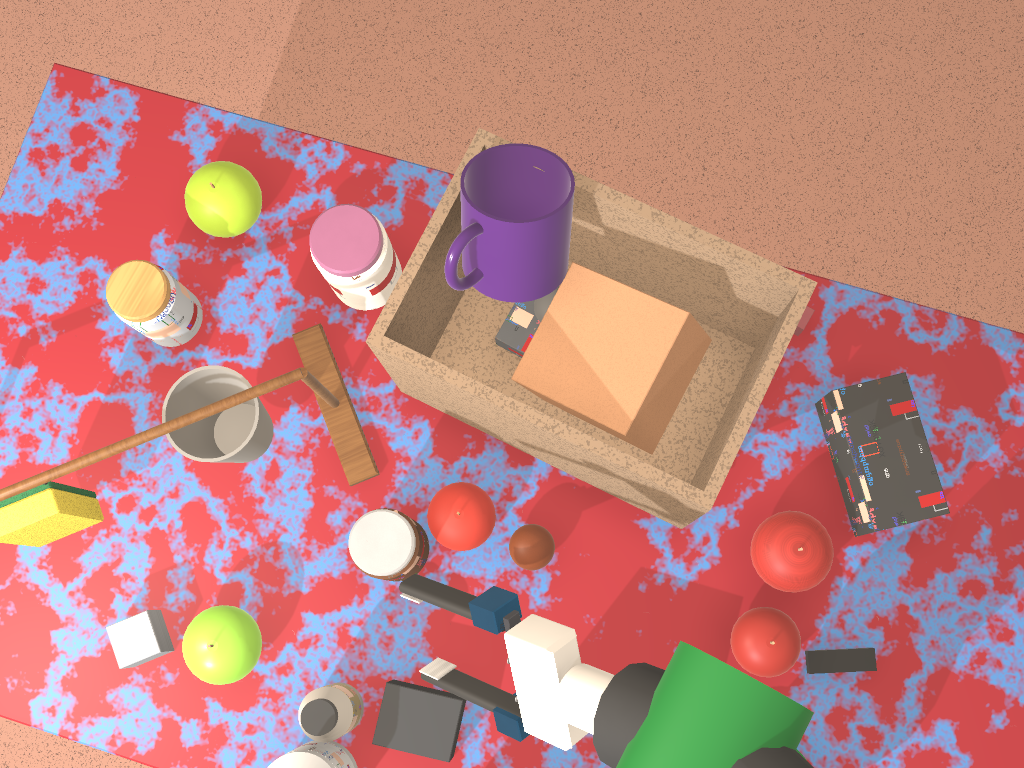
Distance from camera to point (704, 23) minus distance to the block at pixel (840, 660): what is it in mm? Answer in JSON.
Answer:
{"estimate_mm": 854}
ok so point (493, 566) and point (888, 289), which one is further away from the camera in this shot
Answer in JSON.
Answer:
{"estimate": "point (888, 289)"}
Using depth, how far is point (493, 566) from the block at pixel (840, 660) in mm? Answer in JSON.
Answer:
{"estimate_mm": 329}
